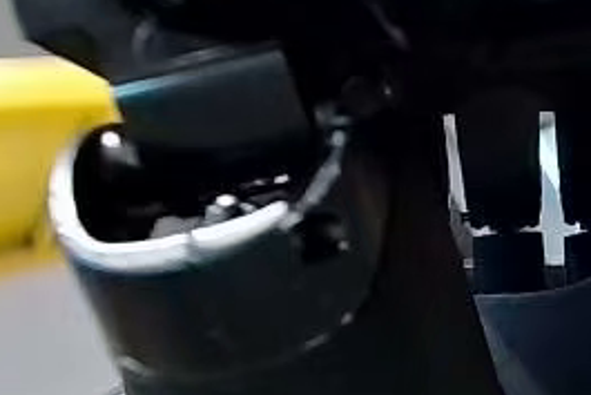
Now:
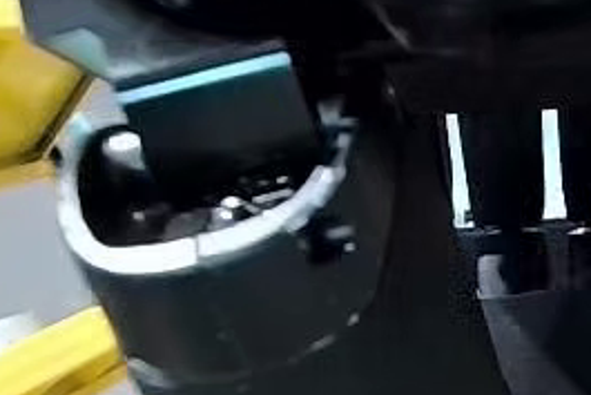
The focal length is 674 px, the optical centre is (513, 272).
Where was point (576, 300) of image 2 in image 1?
moved
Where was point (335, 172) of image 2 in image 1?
moved
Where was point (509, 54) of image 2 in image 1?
on the gripper
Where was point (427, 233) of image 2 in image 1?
on the gripper
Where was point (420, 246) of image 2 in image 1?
on the gripper
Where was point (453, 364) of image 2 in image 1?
on the gripper
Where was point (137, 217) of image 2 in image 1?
on the gripper
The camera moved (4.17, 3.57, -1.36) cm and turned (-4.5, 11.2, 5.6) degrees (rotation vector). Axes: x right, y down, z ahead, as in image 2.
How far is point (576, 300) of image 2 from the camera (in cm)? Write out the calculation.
Same point in image 1: it moved, so can't triangulate
Estimated depth ≈ 9.0 cm
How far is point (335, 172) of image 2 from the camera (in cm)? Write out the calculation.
Same point in image 1: it moved, so can't triangulate
Estimated depth ≈ 5.3 cm
